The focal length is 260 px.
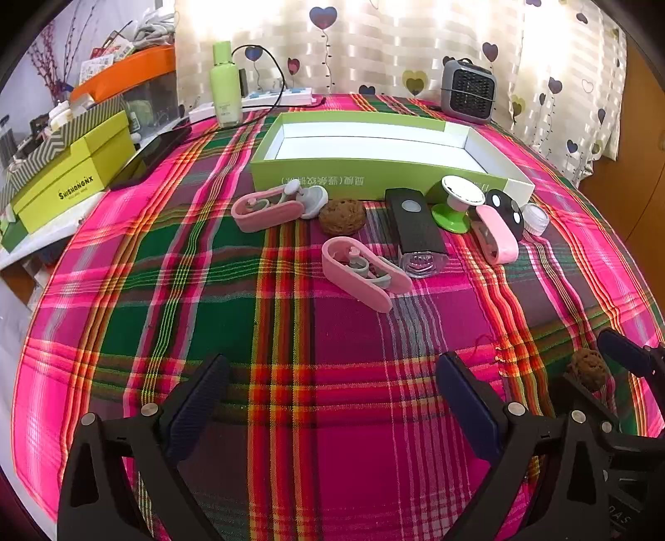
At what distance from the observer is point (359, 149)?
25.0 centimetres

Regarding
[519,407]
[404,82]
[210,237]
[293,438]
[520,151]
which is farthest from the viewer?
[404,82]

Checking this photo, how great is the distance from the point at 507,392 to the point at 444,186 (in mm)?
132

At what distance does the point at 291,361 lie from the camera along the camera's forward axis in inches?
4.50

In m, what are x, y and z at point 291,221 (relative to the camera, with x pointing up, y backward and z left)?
(0.043, -0.175, 0.029)

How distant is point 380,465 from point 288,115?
12.80 inches

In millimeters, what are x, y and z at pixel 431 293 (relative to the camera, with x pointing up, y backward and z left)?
(-6, -137, -56)

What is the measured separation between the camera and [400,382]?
10.8 cm

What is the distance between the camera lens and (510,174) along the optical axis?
19.5cm

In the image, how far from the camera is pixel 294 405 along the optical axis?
0.333 feet

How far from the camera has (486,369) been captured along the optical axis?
0.11 metres

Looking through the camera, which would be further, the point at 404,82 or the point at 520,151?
the point at 404,82

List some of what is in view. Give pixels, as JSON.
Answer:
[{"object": "cluttered white side shelf", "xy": [50, 232]}]

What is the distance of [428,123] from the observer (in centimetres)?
25.5

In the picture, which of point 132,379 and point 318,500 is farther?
point 132,379

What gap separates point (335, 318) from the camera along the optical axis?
0.13m

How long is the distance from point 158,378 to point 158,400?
12 millimetres

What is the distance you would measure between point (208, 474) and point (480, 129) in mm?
590
